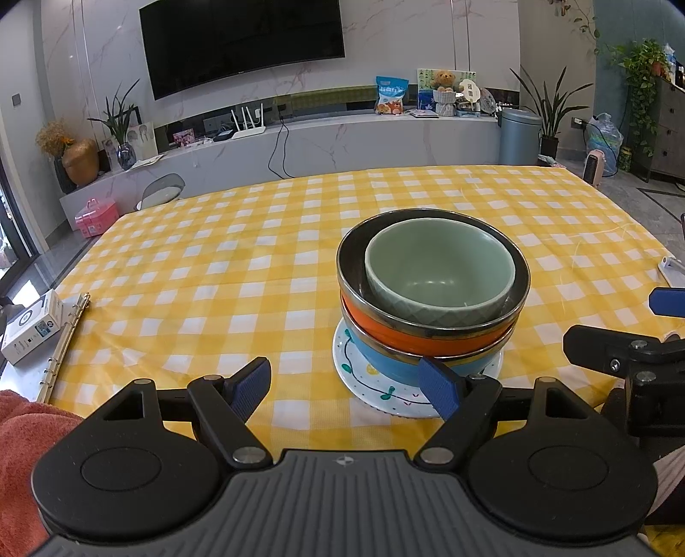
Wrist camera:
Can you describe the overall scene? A table with a yellow and white checked cloth stands in a living area, with a stack of bowls resting on a patterned white plate. Behind it, a large dark TV hangs on a marble-look wall above a ledge that holds a router, plants and other small items. Parts of a black gripper show along the bottom and right side of the view.
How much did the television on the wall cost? I can't tell its price from a photo.
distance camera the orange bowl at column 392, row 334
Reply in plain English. 160 millimeters.
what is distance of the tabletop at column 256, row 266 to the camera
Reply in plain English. 403 millimeters or so.
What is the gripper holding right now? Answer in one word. Nothing
